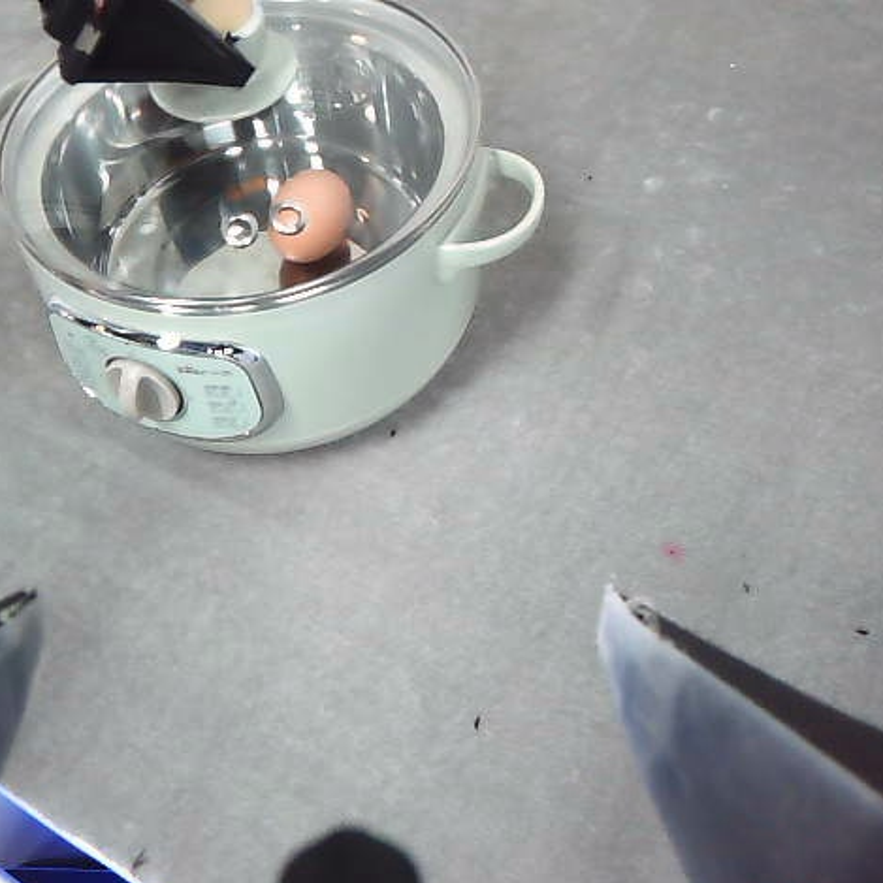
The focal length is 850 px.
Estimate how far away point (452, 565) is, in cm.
43.5
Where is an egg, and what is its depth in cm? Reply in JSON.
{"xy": [317, 213], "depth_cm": 43.1}
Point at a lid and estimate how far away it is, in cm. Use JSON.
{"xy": [153, 189], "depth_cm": 49.1}
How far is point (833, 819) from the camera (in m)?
0.085
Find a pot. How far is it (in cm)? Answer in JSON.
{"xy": [287, 377], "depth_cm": 39.7}
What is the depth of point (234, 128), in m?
0.488
